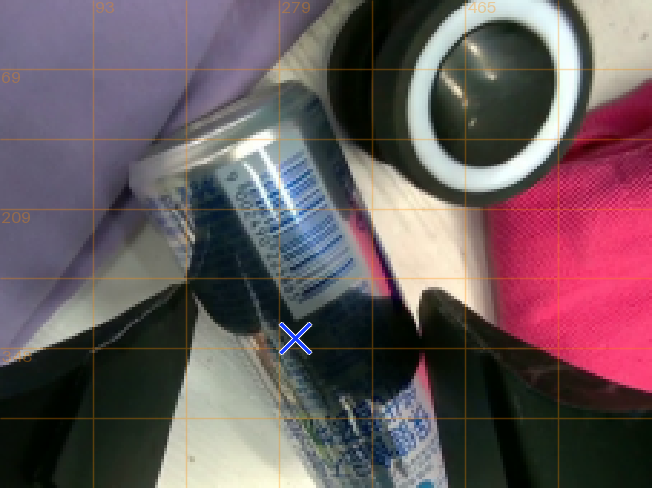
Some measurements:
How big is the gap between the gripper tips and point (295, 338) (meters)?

0.029 m.

